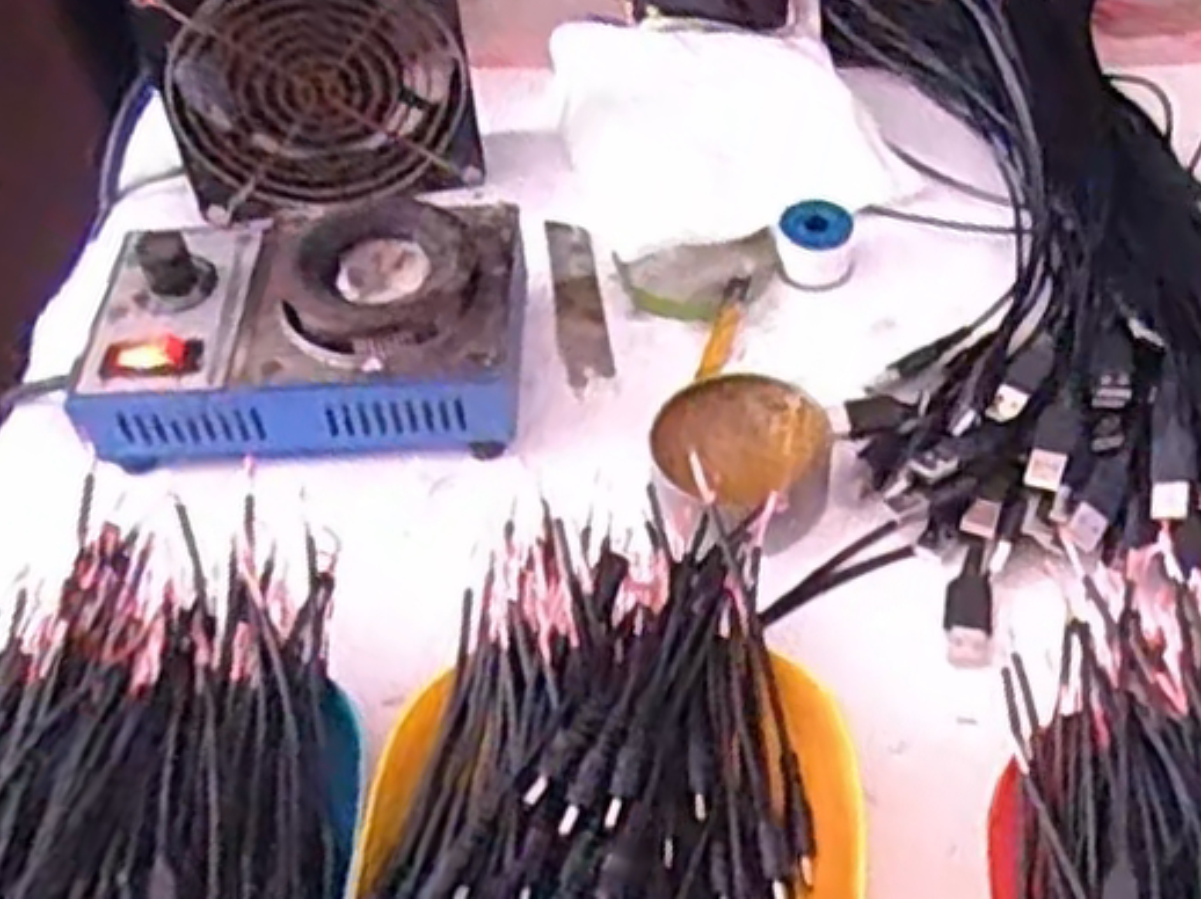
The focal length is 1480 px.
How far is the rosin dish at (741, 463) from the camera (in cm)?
53.3
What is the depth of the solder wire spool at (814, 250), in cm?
61.0
